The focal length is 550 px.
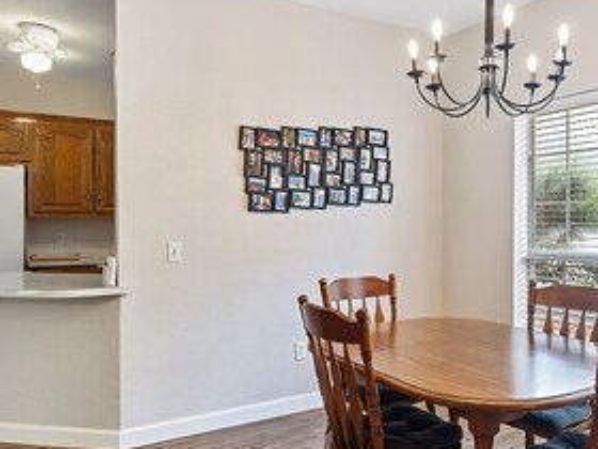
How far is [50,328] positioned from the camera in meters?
3.49

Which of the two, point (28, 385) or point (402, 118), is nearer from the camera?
point (28, 385)

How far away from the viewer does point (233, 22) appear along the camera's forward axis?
3.63 meters

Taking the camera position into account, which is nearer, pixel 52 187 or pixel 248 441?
pixel 248 441

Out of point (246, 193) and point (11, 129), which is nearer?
point (246, 193)

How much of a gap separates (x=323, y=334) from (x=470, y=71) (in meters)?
2.93

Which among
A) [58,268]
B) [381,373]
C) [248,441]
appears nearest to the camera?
[381,373]

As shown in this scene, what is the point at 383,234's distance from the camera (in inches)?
163

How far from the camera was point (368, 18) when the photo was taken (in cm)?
405

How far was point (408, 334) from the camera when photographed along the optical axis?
2.46 metres

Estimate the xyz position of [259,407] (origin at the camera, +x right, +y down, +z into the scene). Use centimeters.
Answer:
(-22, 120, 370)

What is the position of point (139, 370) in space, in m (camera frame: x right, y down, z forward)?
(-0.88, 0.85, 3.39)

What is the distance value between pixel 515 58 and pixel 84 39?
3420 mm

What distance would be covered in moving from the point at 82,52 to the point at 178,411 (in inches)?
130

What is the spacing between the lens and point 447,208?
4308mm

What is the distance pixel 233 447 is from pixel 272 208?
58.3 inches

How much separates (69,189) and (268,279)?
2841 millimetres

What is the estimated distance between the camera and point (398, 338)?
7.83 feet

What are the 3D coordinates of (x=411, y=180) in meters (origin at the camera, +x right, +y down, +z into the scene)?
(0.91, -0.34, 4.24)

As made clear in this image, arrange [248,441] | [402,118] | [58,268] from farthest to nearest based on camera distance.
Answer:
[58,268] > [402,118] > [248,441]

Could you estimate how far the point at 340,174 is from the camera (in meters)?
3.95

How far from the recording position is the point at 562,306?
2479 millimetres

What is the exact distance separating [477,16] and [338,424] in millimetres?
3153
